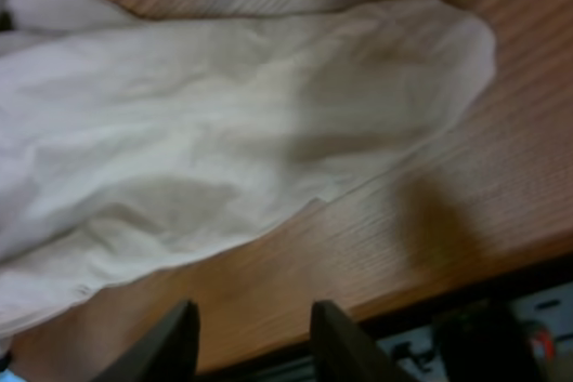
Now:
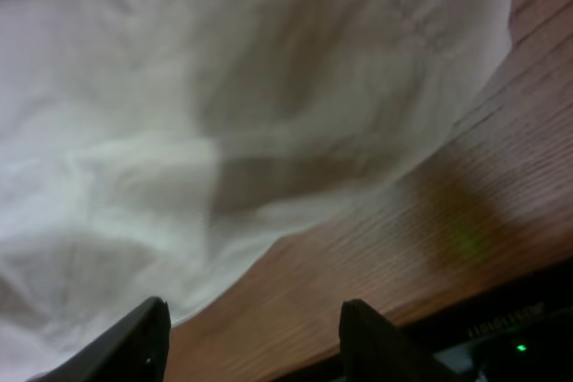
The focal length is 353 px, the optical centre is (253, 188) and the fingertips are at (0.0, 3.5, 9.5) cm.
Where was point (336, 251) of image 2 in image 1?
[344, 238]
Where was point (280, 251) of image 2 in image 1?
[303, 230]
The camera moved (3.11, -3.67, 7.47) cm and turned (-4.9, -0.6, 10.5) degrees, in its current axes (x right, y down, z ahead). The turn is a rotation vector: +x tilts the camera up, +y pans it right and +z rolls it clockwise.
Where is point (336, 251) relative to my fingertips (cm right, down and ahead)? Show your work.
Same point in image 1: (344, 238)
Lens distortion: small
Corrected for the turn = (344, 238) rotated by (4.9, 0.6, -10.5) degrees = (352, 190)
Parallax in y = 190 - 251 = -61 px
Pixels from centre = 190 - 188 = 2 px
Depth = (focal length * move down - pixels from centre * move ahead) / parallax = (353 * (-3.67) - 2 * 7.47) / (-61) = (-1295.51 - 14.94) / (-61) = -1310.45 / (-61) = 21.5 cm
Right of the camera = (x - centre x) * depth / focal length = (336 - 253) * 21.5 / 353 = 5.1 cm
Down from the camera = (y - centre y) * depth / focal length = (251 - 188) * 21.5 / 353 = 3.8 cm
Offset = (right, down, depth) - fingertips = (5.1, 3.8, 21.5) - (0.0, 3.5, 9.5) = (5.1, 0.3, 12.0) cm
If I closed now, would that point be between the fingertips? no
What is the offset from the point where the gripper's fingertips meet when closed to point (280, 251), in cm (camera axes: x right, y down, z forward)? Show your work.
Same point in image 1: (303, 230)
Lens distortion: small
Corrected for the turn = (303, 230) rotated by (4.9, 0.6, -10.5) degrees = (311, 190)
Parallax in y = 190 - 251 = -61 px
Pixels from centre = 190 - 188 = 2 px
Depth = (focal length * move down - pixels from centre * move ahead) / parallax = (353 * (-3.67) - 2 * 7.47) / (-61) = (-1295.51 - 14.94) / (-61) = -1310.45 / (-61) = 21.5 cm
Right of the camera = (x - centre x) * depth / focal length = (280 - 253) * 21.5 / 353 = 1.6 cm
Down from the camera = (y - centre y) * depth / focal length = (251 - 188) * 21.5 / 353 = 3.8 cm
Offset = (right, down, depth) - fingertips = (1.6, 3.8, 21.5) - (0.0, 3.5, 9.5) = (1.6, 0.3, 12.0) cm
If I closed now, would that point be between the fingertips? no
